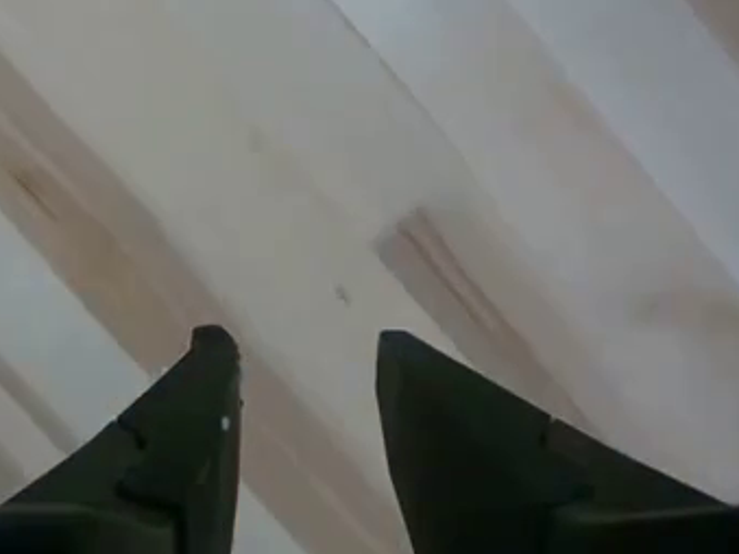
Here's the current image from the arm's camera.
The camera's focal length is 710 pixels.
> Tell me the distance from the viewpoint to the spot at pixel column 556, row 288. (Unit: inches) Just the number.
10.1
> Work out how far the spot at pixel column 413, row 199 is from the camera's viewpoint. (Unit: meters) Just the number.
0.246
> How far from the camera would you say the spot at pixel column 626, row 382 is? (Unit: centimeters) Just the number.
26.7
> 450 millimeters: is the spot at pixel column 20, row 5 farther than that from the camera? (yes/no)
no
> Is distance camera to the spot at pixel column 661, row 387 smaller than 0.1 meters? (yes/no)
no
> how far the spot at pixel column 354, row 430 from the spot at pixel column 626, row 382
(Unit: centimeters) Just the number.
9.6
